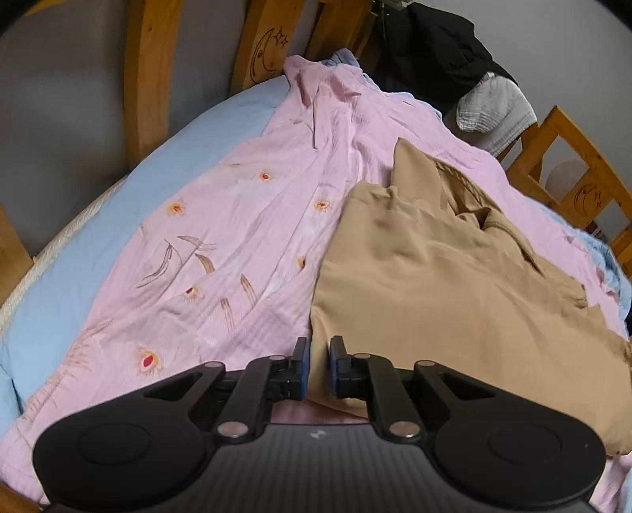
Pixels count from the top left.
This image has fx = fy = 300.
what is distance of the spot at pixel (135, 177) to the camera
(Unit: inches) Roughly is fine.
About 9 inches.
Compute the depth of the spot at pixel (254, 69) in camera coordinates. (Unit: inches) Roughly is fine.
About 14 inches.
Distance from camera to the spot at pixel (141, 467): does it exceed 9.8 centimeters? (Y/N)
N.
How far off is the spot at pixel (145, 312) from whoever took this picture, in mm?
About 159 millimeters.
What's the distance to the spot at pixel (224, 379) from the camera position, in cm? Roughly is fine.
About 9 centimeters.
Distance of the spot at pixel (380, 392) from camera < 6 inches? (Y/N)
Y.
